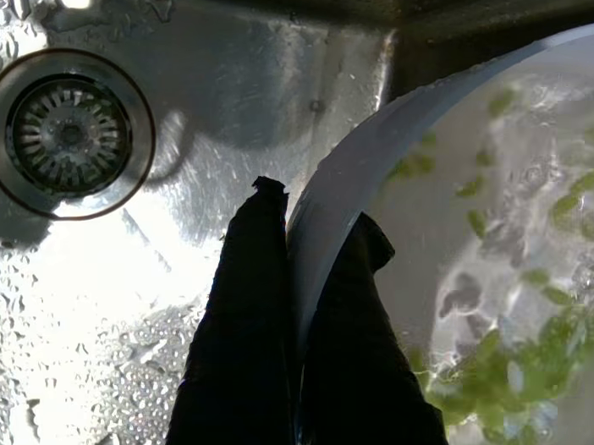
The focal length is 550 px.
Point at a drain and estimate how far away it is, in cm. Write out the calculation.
Position in the image: (65, 110)
Edge pixels: (66, 50), (66, 218)
Apparent span = 218 − 50 = 168 px
Actual span ≈ 11.9 cm
Depth = focal length × actual span / apparent span = 550 × 11.9 / 168 = 39.0 cm
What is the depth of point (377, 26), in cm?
41.8
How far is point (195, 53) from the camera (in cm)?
40.5
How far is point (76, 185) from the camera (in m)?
0.406
